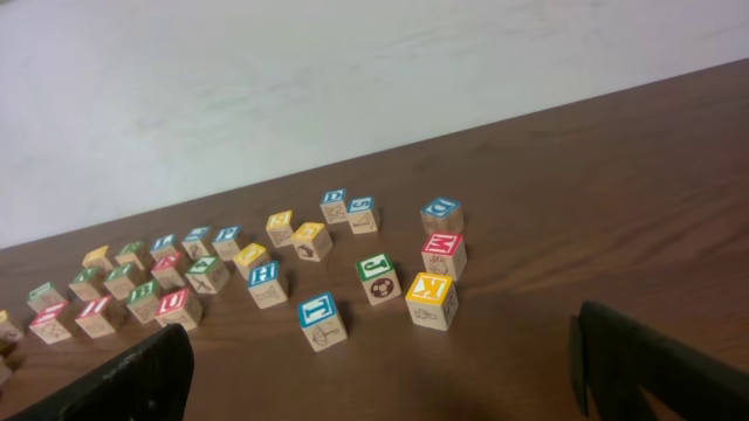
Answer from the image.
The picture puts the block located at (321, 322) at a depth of 30 cm.
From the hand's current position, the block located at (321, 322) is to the left.
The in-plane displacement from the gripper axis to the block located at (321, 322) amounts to 4 cm left and 14 cm down.
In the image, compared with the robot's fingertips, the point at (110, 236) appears higher.
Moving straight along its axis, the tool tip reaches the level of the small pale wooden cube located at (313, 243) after 28 cm.
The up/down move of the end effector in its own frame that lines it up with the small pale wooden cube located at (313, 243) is 13 cm down.
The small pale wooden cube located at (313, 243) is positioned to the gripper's left.
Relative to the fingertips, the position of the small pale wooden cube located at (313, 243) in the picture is higher.
